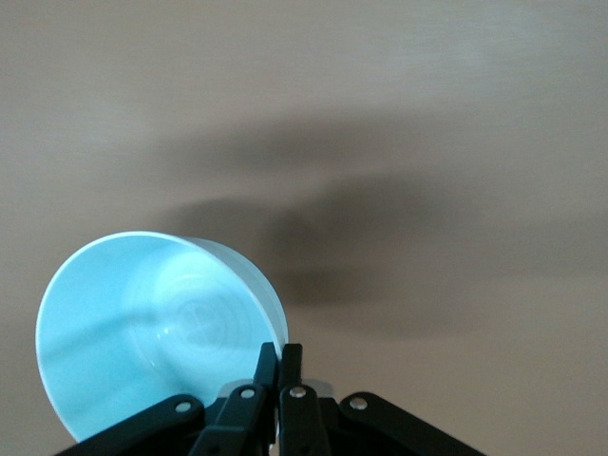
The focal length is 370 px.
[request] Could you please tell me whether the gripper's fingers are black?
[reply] Yes, they are black.
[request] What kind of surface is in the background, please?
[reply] A plain, smooth greyish-beige surface.
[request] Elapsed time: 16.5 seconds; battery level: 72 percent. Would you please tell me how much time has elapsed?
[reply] The elapsed time is 16.5 seconds.
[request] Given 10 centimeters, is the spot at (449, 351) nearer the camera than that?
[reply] No
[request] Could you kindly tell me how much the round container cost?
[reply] Sorry, I can't tell its price.
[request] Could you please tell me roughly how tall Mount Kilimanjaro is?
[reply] Mount Kilimanjaro rises about 5,895 metres above sea level.
